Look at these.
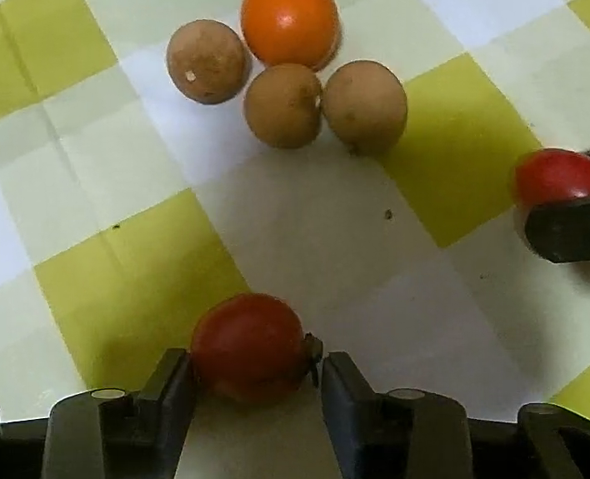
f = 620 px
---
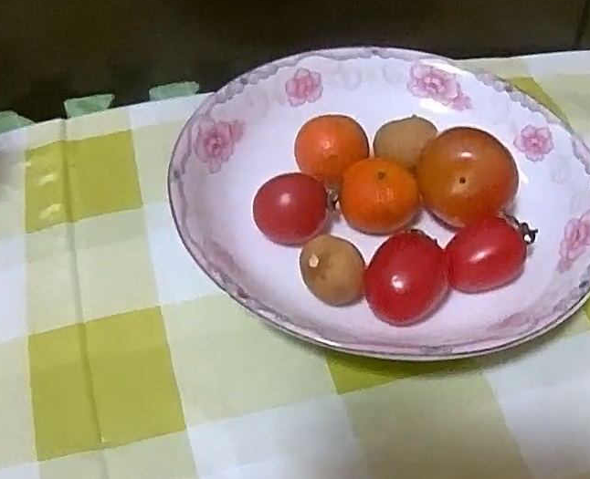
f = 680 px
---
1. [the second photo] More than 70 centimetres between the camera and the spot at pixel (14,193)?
No.
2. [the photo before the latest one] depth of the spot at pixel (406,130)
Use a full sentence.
From the lens, the spot at pixel (406,130) is about 20.0 centimetres away.
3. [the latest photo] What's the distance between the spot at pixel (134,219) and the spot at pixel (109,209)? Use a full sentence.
The direct distance between the spot at pixel (134,219) and the spot at pixel (109,209) works out to 1.4 centimetres.
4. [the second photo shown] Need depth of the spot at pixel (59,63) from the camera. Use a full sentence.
The camera's distance to the spot at pixel (59,63) comes out to 33.7 centimetres.
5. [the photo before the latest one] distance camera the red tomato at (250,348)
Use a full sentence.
Measured from the camera, the red tomato at (250,348) is 14.0 centimetres away.
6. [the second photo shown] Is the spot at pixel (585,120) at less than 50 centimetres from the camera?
Yes.
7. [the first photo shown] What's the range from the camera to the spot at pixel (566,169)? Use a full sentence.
Seen from the camera, the spot at pixel (566,169) lies at a depth of 17.0 centimetres.
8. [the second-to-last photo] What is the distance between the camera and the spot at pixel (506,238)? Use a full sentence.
Relative to the camera, the spot at pixel (506,238) sits at a depth of 18.8 centimetres.
